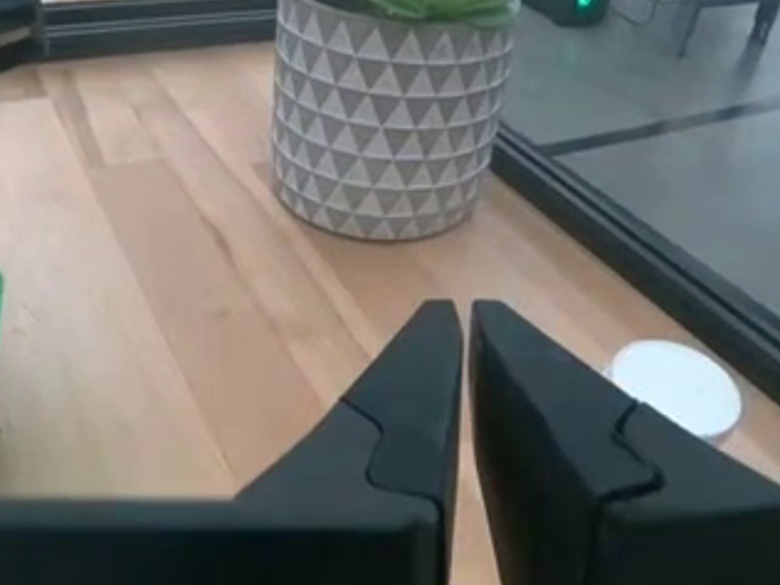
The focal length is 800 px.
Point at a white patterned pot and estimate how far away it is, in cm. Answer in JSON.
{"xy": [383, 87], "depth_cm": 39.9}
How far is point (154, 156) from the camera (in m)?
0.498
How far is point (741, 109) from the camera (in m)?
3.090
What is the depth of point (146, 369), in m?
0.347
